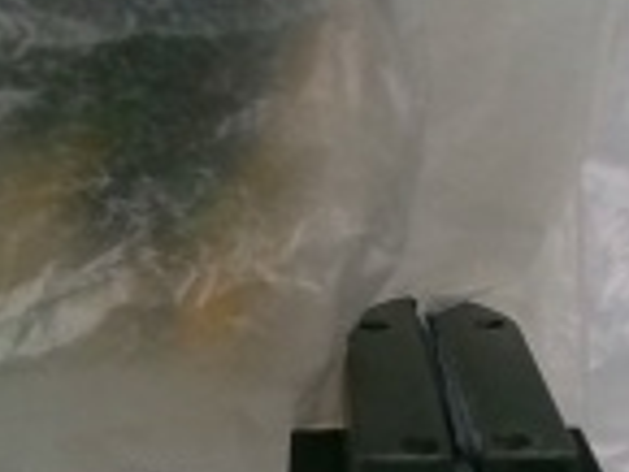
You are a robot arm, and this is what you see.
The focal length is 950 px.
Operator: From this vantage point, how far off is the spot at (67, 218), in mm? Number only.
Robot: 180
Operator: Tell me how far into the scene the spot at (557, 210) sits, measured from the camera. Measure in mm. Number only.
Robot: 172
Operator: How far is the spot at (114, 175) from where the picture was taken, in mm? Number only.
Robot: 183
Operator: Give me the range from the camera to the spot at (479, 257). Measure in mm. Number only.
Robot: 166
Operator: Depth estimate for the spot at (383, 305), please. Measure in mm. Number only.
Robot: 129
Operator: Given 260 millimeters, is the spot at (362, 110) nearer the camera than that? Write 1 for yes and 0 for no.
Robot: 1
